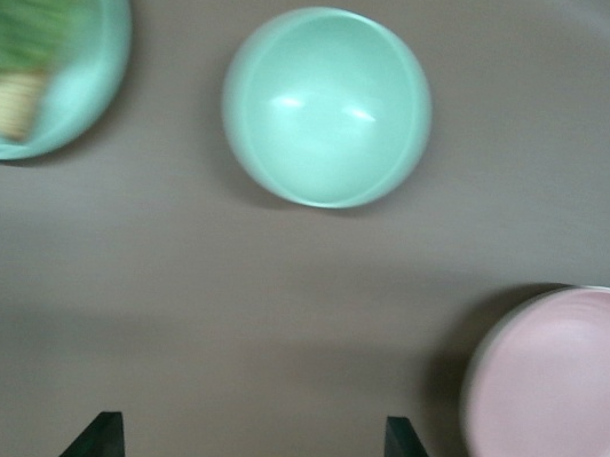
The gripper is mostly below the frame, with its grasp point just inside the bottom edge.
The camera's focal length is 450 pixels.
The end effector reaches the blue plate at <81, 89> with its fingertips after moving 15 cm left, 19 cm up and 19 cm forward.
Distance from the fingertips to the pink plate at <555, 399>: 32 cm.
